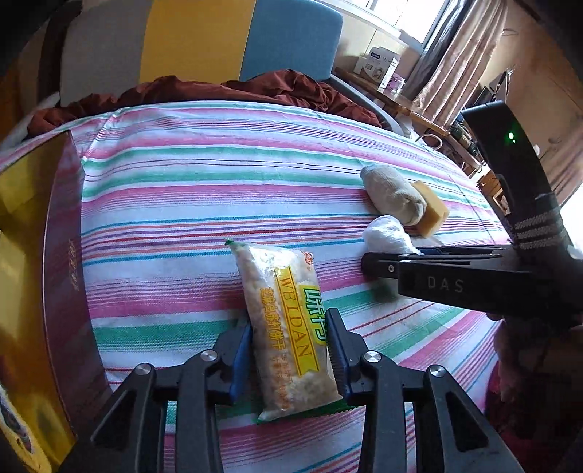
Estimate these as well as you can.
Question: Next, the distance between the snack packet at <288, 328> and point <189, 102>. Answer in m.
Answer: Around 0.352 meters.

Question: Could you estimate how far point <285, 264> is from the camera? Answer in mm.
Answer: About 121 millimeters from the camera.

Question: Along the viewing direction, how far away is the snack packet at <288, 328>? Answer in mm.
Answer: Roughly 103 millimeters from the viewpoint.

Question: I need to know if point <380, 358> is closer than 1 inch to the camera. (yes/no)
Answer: No

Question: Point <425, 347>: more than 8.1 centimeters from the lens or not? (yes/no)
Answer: Yes

